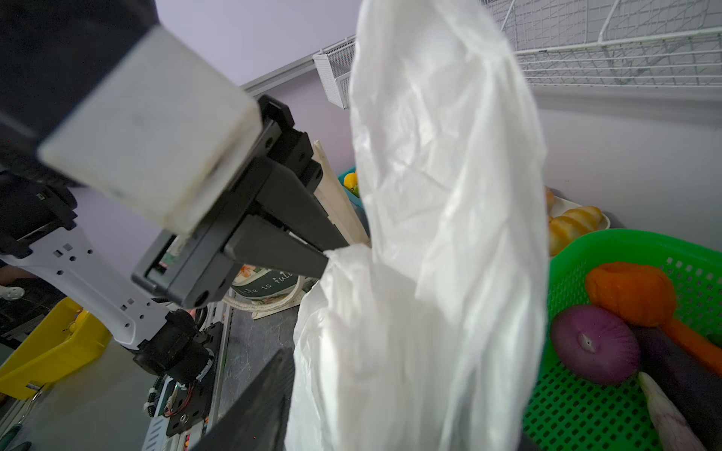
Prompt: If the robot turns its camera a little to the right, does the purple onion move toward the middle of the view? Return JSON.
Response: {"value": "yes"}

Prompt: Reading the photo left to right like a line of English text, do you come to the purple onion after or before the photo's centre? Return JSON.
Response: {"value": "after"}

